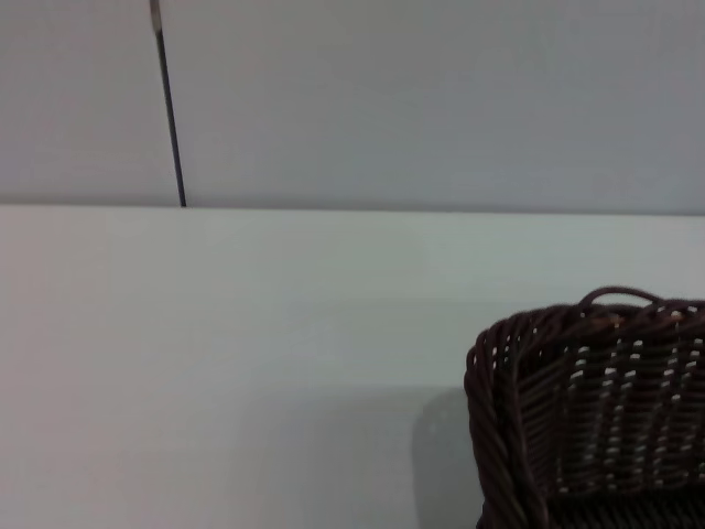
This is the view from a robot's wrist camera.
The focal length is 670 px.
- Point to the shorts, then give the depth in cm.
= Shorts not visible
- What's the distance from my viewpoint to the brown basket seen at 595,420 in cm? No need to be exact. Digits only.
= 37
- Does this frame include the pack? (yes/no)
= No
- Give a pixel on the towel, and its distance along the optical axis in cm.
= Not in frame
